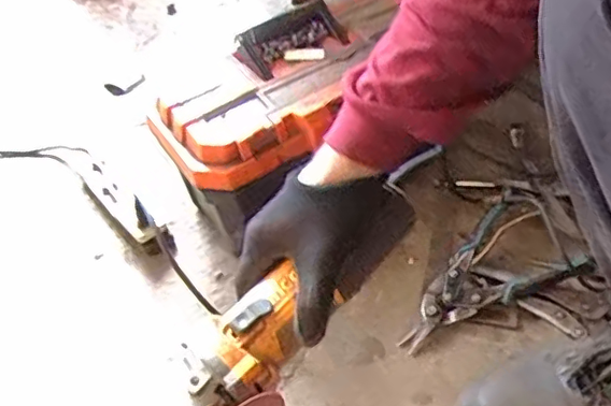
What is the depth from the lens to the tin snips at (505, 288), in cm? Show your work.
Edges: (398, 346), (561, 197)
Physical size across the view ≈ 25.6 cm
Size in the image = √((561 - 398)² + (346 - 197)²) = 221 px
Focal length ≈ 610 px
Depth = focal length × physical size / size in the image = 610 × 25.6 / 221 = 70.7 cm
